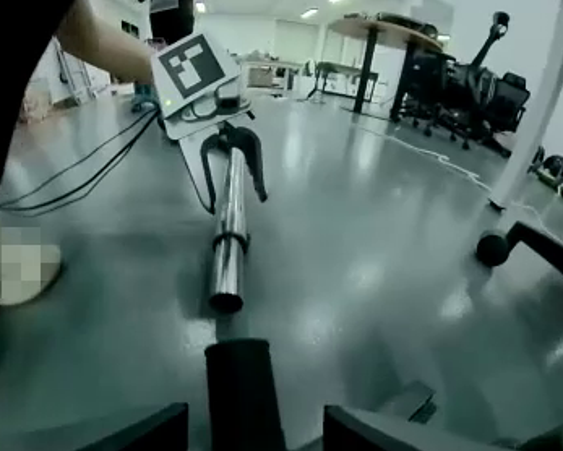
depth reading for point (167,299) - 26 centimetres
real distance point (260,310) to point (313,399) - 11 centimetres
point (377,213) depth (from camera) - 50 centimetres
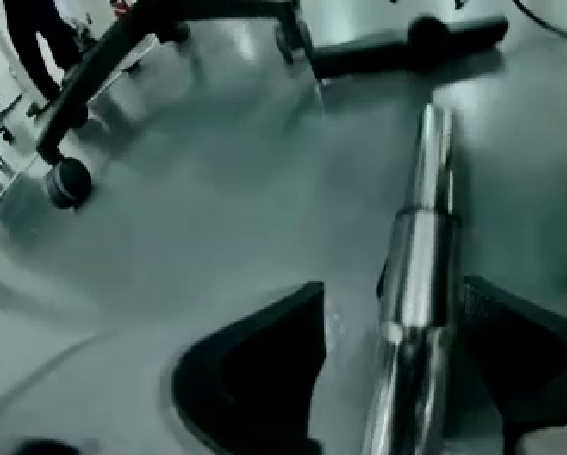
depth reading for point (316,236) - 22 centimetres
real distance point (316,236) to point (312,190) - 5 centimetres
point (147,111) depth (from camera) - 47 centimetres
